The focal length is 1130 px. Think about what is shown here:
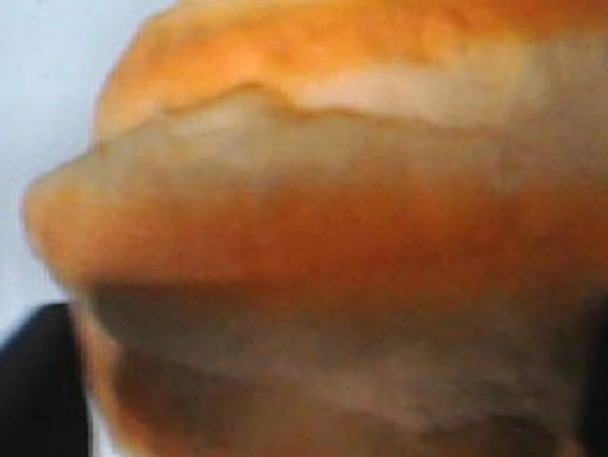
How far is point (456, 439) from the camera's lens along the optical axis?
126mm

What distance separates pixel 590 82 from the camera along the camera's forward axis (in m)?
0.128

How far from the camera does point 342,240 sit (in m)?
0.119

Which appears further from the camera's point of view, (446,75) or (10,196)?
(10,196)

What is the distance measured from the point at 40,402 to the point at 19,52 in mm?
79

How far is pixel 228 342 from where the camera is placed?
0.124 m

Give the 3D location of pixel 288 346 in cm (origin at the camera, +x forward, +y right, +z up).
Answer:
(12.2, -0.2, -1.2)

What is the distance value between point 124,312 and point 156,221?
0.42 inches

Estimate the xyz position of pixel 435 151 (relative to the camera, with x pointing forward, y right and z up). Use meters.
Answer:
(0.121, 0.014, 0.008)

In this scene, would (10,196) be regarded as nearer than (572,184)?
No

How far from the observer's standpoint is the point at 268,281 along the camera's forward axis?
12.0 cm

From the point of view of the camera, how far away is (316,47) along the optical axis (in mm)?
124

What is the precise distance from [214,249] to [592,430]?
43mm

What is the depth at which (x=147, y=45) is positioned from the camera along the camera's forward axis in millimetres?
136

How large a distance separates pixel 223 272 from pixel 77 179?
0.023 meters

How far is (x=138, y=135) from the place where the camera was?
13.0 cm

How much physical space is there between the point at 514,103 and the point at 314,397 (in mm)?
38

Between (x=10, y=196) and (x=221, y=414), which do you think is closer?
(x=221, y=414)

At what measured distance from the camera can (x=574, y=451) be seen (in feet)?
0.430

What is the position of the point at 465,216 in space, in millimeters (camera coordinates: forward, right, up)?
(120, 17, 1)

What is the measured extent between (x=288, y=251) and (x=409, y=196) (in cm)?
1.4
